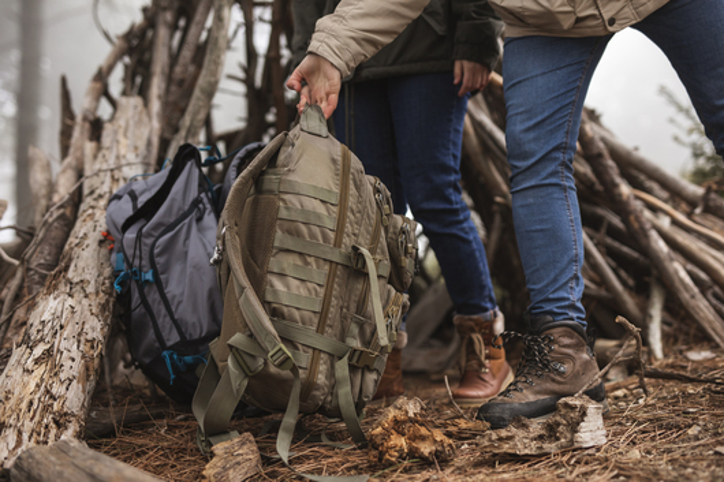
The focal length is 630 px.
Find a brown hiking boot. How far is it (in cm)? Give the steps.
Location: (545, 373)
Endpoints: (491, 426), (585, 336)
Size in pixels = sqrt((585 - 491)**2 + (426 - 336)**2) = 130 px
True size ~ 23.1 cm
Distance = focal length * true size / size in pixels = 630 * 23.1 / 130 = 111.9 cm
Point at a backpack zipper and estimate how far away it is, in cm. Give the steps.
Location: (333, 269)
Endpoints: (306, 398), (347, 149)
Size in pixels = sqrt((347 - 306)**2 + (398 - 149)**2) = 252 px
True size ~ 40.9 cm
Distance = focal length * true size / size in pixels = 630 * 40.9 / 252 = 102.2 cm
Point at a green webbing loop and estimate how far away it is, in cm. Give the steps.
Location: (374, 295)
Endpoints: (361, 246), (385, 346)
Size in pixels = sqrt((385 - 361)**2 + (346 - 246)**2) = 103 px
True size ~ 17.5 cm
Distance = focal length * true size / size in pixels = 630 * 17.5 / 103 = 107.0 cm
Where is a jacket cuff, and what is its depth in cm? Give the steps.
Location: (478, 43)
Endpoints: (454, 48), (499, 37)
Size in pixels = sqrt((499 - 454)**2 + (48 - 37)**2) = 46 px
True size ~ 10.1 cm
Distance = focal length * true size / size in pixels = 630 * 10.1 / 46 = 138.3 cm
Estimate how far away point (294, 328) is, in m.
1.02
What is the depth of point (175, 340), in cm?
122.8
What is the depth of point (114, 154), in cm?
184.8
